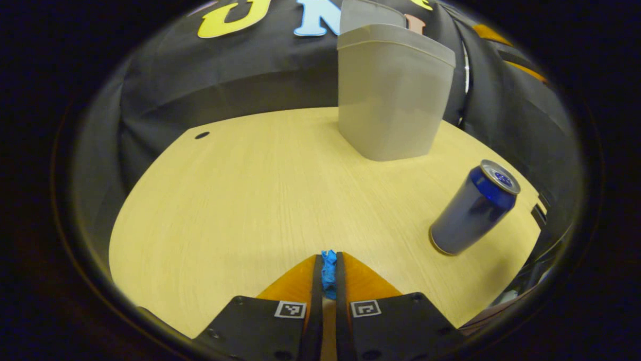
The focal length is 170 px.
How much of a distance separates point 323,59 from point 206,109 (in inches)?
22.86

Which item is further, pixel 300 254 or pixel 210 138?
pixel 210 138

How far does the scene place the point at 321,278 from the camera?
0.103 metres

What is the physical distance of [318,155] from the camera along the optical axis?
34.7 centimetres

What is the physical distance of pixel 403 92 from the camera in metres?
0.223

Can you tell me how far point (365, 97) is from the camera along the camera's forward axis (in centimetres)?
26.4

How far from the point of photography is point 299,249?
0.577ft

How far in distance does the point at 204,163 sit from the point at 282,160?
20.2 centimetres

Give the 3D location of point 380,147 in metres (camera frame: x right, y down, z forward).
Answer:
(0.114, -0.072, 0.306)

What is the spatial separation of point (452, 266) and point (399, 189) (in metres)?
0.164

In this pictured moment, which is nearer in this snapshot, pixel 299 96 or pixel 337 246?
pixel 337 246

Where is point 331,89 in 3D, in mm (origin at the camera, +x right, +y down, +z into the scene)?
(44, -444, 634)

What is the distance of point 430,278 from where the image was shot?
0.429 ft

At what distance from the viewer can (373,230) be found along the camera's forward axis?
19.5 cm

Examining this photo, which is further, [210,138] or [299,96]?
[299,96]

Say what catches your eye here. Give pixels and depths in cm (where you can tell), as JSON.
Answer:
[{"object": "grey garbage bin", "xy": [391, 98], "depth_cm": 23.4}, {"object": "blue pop can", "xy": [472, 210]}, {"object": "crumpled paper", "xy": [328, 271], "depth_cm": 11.8}]

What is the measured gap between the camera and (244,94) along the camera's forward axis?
0.590m

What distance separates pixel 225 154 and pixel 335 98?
54.1 cm
